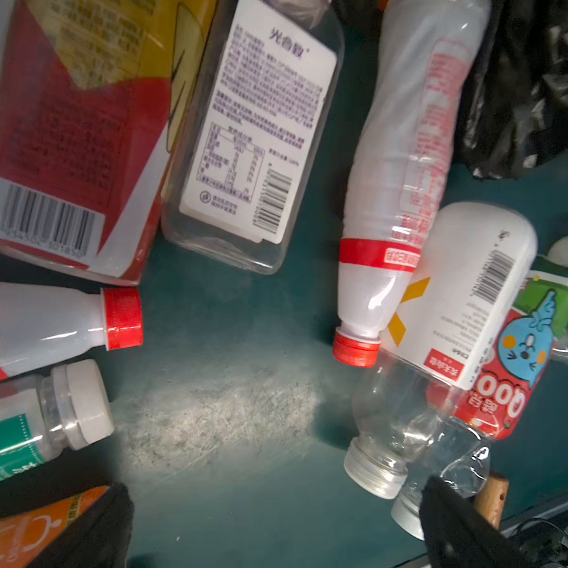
Given the wrist camera frame, should the end effector be moved up or down to point directly at the labelled bottle at (431,34)?
=> Up.
Operator question: is the labelled bottle at (431,34) to the gripper's left in this view?
=> No.
Measured only along the gripper's pointing direction, how far away from the fingertips is the labelled bottle at (431,34)?
=> 14.0cm.
